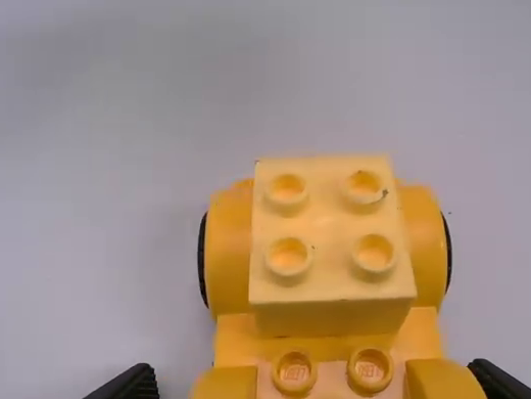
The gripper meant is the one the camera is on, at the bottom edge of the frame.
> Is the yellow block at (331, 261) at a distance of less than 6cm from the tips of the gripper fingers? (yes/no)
yes
